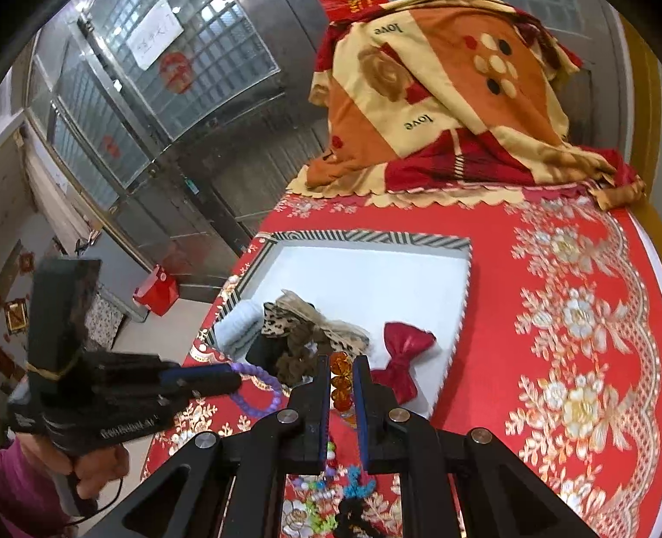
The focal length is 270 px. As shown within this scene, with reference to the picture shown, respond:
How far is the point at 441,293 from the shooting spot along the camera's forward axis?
296 millimetres

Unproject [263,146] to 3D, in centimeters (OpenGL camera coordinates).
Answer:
(-23.6, 43.7, -85.3)

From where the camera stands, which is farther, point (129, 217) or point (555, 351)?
point (129, 217)

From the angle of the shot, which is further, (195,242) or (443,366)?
(195,242)

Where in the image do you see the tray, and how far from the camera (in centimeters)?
(376, 270), 35.9 centimeters

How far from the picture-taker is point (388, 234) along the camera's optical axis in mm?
349

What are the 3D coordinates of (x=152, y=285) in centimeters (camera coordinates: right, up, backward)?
(-165.2, -11.1, -205.8)

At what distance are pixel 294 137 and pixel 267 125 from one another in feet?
0.336

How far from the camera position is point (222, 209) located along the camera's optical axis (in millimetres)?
1232

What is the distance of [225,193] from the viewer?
1.131 meters

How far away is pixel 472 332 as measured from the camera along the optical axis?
0.831 feet

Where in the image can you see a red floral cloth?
(571, 335)

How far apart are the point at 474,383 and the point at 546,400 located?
8.2cm

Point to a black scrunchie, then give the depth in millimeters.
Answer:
[351,521], 154 millimeters

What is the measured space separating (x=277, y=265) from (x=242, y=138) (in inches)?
25.56

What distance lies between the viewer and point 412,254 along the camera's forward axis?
0.351 meters

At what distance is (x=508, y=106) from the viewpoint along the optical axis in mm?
353

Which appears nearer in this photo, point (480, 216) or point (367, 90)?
point (480, 216)

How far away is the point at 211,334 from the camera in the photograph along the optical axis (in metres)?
0.370

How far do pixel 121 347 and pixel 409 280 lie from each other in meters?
3.229
